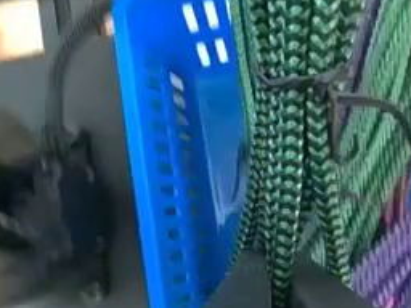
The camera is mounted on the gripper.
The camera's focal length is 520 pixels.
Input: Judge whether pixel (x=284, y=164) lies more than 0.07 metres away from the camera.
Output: Yep.
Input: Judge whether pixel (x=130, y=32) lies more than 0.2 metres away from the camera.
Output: Nope.
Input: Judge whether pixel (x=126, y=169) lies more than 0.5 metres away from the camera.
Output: Nope.
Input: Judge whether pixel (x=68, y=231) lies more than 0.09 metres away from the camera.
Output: Yep.
